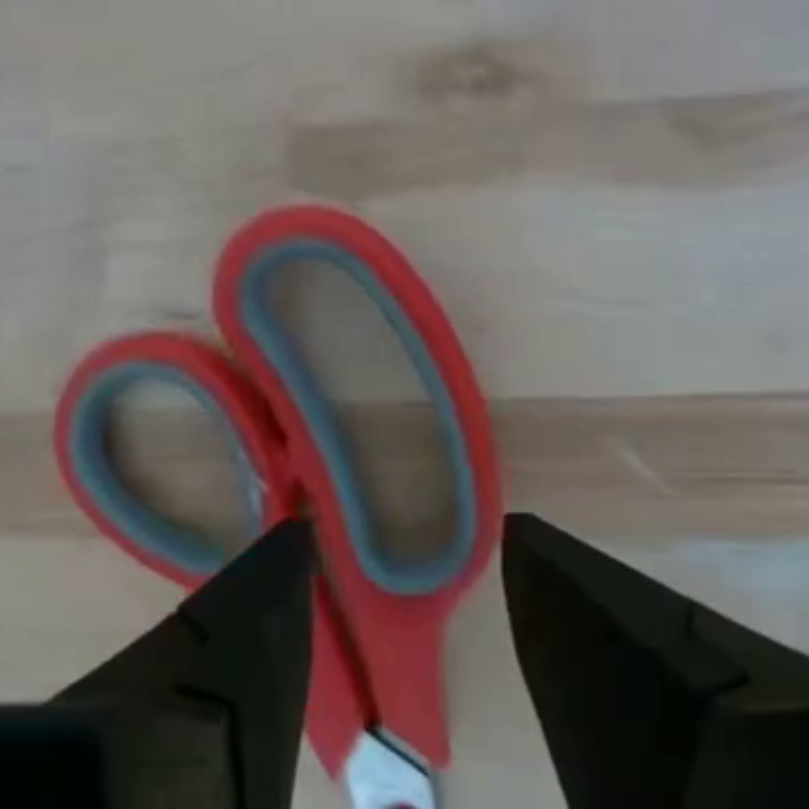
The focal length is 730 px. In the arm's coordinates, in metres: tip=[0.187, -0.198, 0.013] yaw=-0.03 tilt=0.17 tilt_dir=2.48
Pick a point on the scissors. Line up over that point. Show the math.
Scissors: at (308, 486)
Spot straight below the gripper: (408, 485)
Error right in the image ≈ -0.017 m
Error up in the image ≈ 0.001 m
Image right, in the arm's axes = (cos(yaw), sin(yaw)) = (cos(-0.03), sin(-0.03)) = (1.000, -0.030)
Image up, in the arm's axes = (-sin(yaw), cos(yaw)) = (0.030, 1.000)
Move = error right * image right + error up * image up = -0.017 * (1.000, -0.030) + 0.001 * (0.030, 1.000) = (-0.017, 0.002) m
New position = tip + move = (0.187, -0.198) + (-0.017, 0.002) = (0.170, -0.196) m
Length of the move = sqrt((-0.017)^2 + 0.002^2) = 0.017 m
Lined up before moving (within 0.02 m)? 0.017 < 0.02, so yes
